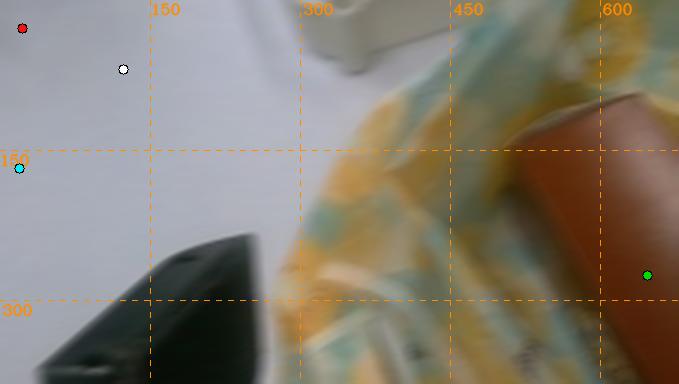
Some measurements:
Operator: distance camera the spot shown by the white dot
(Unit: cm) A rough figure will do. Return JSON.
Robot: {"estimate_cm": 33}
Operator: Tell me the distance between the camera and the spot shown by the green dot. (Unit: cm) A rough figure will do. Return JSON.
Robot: {"estimate_cm": 18}
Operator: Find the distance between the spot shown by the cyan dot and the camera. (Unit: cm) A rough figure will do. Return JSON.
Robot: {"estimate_cm": 30}
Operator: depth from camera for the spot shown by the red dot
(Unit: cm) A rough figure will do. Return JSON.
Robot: {"estimate_cm": 35}
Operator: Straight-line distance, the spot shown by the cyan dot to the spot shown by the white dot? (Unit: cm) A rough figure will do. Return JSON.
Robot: {"estimate_cm": 6}
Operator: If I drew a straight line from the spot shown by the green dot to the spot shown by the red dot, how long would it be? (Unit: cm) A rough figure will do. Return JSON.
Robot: {"estimate_cm": 32}
